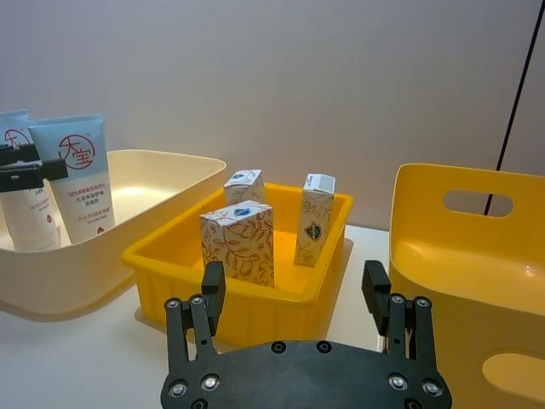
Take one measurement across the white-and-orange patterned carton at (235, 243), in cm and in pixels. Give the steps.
Real size ≈ 6.8 cm
Edge pixels: (202, 244), (273, 243)
Size in the image = √((273 - 202)² + (244 - 243)²) = 71 px
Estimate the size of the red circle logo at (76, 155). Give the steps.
Real size ≈ 3.7 cm
Edge pixels: (76, 135), (76, 169)
Size in the image = 169 - 135 = 34 px
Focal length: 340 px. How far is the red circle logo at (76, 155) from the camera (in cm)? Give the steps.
Distance = focal length × real size / size in the image = 340 × 3.7 / 34 = 37.0 cm
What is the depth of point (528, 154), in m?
0.418
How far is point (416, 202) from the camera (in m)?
0.446
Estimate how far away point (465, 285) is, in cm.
39.3
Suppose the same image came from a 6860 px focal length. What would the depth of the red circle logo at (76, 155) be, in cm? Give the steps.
Distance = focal length × real size / size in the image = 6860 × 3.7 / 34 = 746.5 cm
